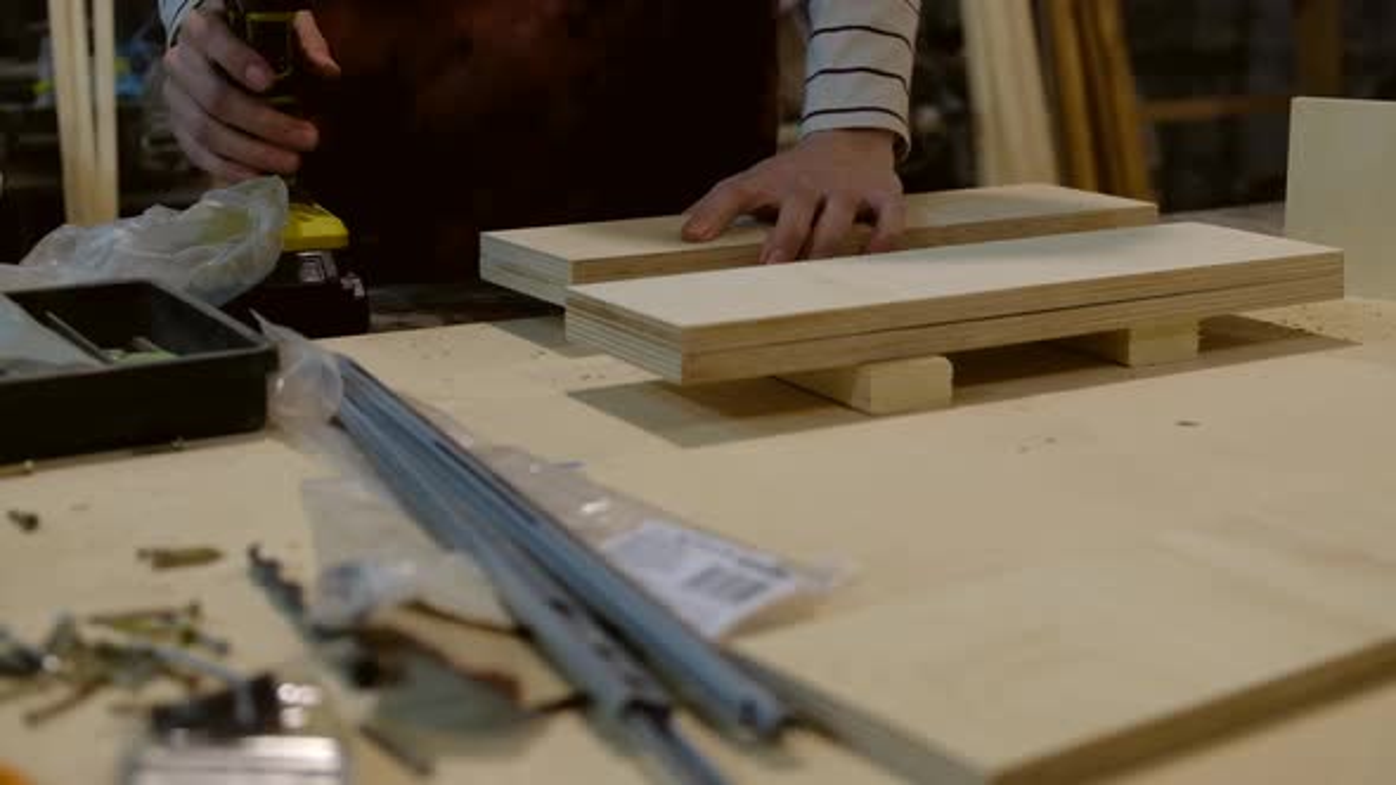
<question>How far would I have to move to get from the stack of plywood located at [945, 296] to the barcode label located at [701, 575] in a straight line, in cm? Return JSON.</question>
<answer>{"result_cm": 39.9}</answer>
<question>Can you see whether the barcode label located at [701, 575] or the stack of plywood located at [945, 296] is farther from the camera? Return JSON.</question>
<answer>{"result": "stack of plywood"}</answer>
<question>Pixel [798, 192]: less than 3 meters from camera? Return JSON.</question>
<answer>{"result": true}</answer>
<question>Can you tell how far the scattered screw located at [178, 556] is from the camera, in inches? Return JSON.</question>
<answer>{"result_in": 46.8}</answer>
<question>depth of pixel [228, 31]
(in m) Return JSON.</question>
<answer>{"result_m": 1.673}</answer>
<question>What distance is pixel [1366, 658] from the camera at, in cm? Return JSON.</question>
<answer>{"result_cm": 107.3}</answer>
